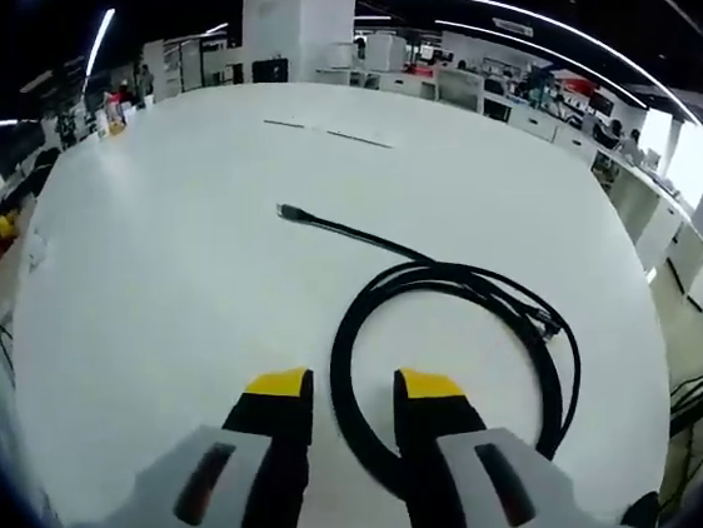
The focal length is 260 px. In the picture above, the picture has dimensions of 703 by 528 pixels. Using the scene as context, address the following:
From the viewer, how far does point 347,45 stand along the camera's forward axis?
203.2cm

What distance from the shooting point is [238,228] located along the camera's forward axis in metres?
0.221

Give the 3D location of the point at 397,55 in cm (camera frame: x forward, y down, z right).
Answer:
(189.6, -196.0, 42.9)

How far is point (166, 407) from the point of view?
0.353 feet

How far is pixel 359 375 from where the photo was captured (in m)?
0.135

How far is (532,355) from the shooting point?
0.140 m

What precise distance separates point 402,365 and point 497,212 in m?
0.218

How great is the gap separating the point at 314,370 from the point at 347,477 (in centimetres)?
6.2

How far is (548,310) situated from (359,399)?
5.78 inches

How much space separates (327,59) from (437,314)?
11.484 feet

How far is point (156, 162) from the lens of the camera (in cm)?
35.3

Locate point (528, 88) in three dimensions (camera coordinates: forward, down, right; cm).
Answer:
(352.7, -351.5, 356.8)

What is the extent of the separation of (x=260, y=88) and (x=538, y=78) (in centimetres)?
543.4

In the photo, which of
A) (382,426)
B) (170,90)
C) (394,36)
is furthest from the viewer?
(170,90)

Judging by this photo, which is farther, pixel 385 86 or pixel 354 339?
pixel 385 86

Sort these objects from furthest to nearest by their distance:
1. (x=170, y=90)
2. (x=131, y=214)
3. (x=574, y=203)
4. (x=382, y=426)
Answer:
(x=170, y=90), (x=574, y=203), (x=131, y=214), (x=382, y=426)

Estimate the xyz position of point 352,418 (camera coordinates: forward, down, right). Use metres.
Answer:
(0.113, 0.075, 0.000)

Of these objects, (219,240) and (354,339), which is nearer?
(354,339)

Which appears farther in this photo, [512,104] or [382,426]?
[512,104]

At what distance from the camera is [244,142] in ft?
1.283

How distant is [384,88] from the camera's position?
78.77 inches

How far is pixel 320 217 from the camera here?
9.30 inches

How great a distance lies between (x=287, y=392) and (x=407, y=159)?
0.339 m
